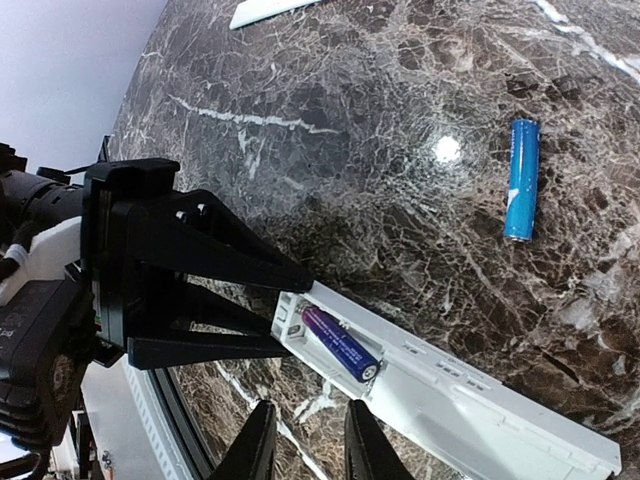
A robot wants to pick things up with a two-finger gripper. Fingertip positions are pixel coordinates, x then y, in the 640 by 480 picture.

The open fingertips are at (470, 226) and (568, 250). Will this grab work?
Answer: Yes

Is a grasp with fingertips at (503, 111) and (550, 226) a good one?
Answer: No

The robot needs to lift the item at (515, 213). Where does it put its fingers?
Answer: [[483, 178], [569, 186]]

